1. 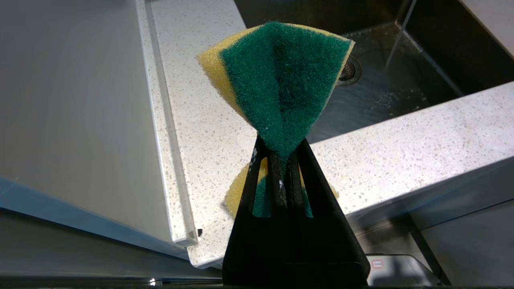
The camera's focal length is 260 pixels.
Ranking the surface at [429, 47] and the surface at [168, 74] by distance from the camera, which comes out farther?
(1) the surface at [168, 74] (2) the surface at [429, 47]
2
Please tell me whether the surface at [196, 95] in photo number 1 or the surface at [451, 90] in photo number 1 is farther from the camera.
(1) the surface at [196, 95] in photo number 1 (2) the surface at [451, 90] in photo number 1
2
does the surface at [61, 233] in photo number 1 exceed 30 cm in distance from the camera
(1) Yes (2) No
2
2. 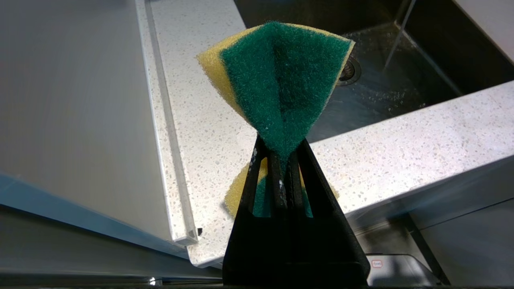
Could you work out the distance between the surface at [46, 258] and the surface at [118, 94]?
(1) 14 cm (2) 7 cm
1
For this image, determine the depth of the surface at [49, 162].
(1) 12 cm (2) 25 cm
1
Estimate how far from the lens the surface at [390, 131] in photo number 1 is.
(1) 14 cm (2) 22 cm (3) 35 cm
3
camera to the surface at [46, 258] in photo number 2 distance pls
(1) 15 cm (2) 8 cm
1
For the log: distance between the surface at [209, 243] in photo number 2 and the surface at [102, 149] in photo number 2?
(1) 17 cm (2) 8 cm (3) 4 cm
1
